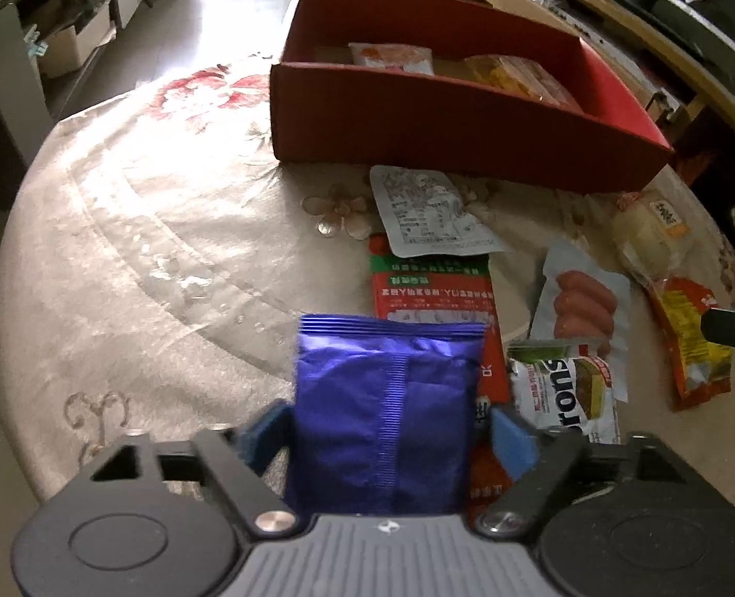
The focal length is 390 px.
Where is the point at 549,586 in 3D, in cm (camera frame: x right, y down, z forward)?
(2.6, 4.1, 3.9)

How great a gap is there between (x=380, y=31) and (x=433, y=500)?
357mm

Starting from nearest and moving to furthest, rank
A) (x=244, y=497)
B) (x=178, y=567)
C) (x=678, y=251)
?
(x=178, y=567) → (x=244, y=497) → (x=678, y=251)

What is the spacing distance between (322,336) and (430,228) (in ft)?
0.264

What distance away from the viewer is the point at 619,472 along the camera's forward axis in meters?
0.072

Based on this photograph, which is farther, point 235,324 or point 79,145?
point 79,145

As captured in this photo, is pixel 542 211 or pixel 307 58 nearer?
pixel 542 211

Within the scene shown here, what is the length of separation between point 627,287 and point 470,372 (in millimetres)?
160

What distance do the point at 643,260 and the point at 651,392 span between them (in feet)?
0.282

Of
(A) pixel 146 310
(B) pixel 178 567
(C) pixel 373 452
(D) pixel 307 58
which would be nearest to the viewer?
(B) pixel 178 567

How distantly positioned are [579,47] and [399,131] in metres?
0.266

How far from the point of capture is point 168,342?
16.3 centimetres

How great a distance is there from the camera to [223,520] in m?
0.056

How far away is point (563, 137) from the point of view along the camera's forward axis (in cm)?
20.6

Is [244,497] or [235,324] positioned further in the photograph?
[235,324]

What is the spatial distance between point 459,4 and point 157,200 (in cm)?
30.0

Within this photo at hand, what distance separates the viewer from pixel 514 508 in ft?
0.199

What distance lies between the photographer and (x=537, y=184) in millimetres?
248

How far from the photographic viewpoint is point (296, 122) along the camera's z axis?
196 mm

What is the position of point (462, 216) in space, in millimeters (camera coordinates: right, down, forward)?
(48, -42, 190)

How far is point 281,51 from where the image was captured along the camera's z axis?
17.1 cm

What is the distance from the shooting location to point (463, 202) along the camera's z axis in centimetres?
23.0

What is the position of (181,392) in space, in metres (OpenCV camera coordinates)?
(-0.083, 0.040, 0.154)
